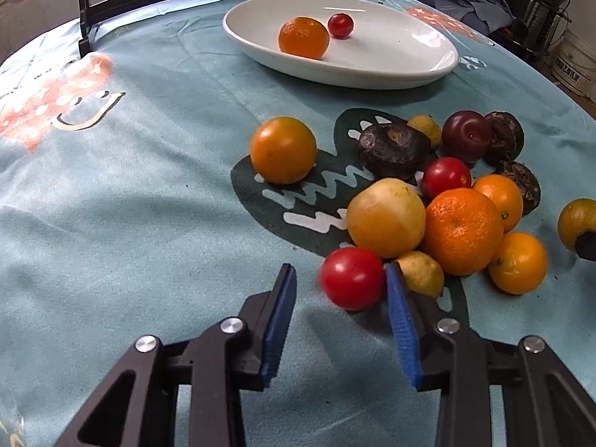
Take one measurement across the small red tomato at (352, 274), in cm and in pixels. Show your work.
Physical size: about 2.8 cm
Edges: (352, 247), (352, 311)
Apparent size = 311 - 247 = 64 px
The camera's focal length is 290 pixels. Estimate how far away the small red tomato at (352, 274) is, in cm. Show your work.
Depth = focal length * physical size / apparent size = 290 * 2.8 / 64 = 12.7 cm
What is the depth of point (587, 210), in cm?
13.6
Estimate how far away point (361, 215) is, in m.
0.134
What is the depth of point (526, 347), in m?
0.063
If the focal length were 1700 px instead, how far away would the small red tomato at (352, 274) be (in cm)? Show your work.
Depth = focal length * physical size / apparent size = 1700 * 2.8 / 64 = 74.4 cm
